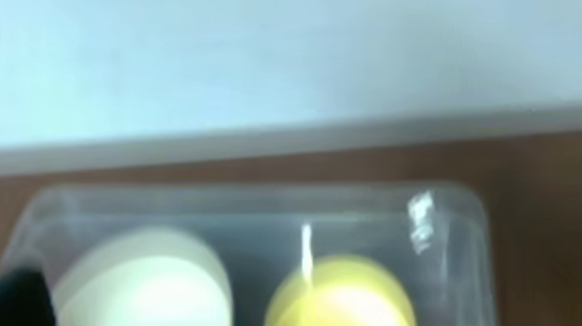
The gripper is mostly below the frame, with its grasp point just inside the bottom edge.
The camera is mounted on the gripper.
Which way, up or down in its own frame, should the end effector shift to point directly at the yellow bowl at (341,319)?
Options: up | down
down

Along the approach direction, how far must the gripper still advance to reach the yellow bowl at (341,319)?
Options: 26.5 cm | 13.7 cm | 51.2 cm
26.5 cm

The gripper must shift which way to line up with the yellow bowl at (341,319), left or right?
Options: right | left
right

